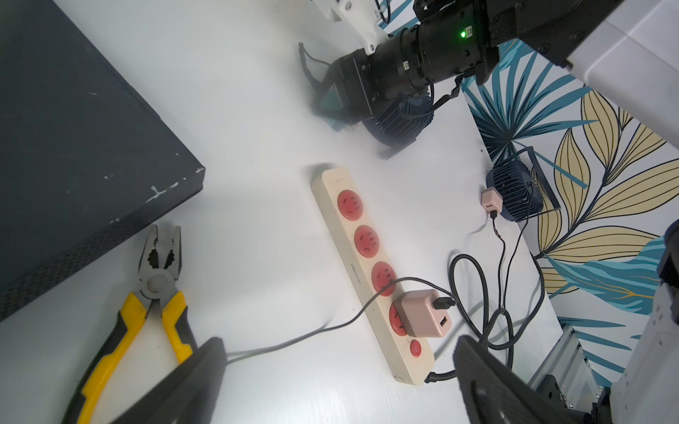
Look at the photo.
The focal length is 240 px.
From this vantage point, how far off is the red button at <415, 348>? About 10.6 in
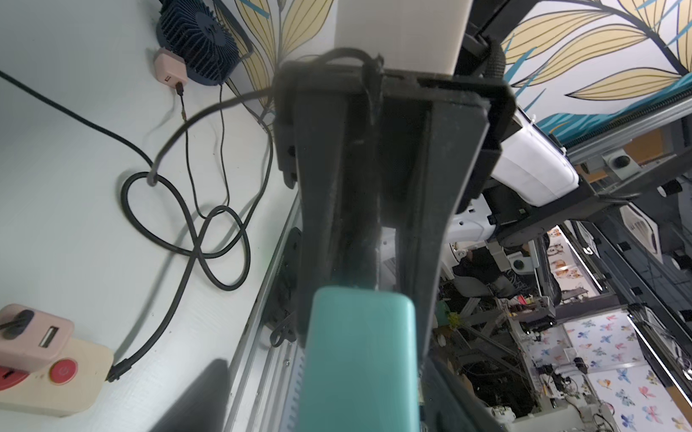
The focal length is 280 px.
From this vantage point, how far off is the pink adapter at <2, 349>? About 6.1 in
